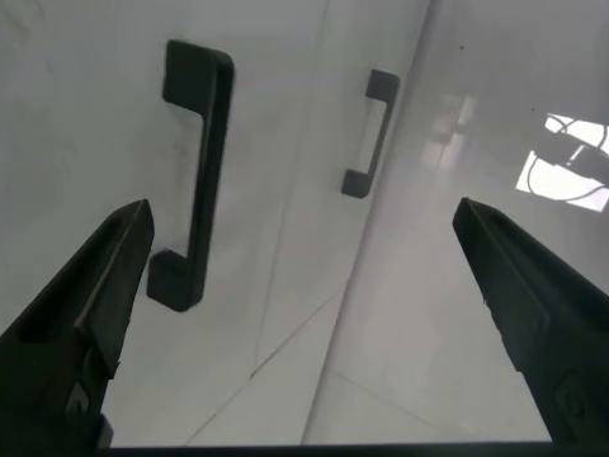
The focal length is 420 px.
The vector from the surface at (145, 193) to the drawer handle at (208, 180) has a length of 25mm.
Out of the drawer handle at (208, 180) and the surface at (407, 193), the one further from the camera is the surface at (407, 193).
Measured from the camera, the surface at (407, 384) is 630mm away.
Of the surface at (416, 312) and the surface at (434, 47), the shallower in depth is the surface at (434, 47).
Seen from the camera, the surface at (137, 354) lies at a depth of 192mm.
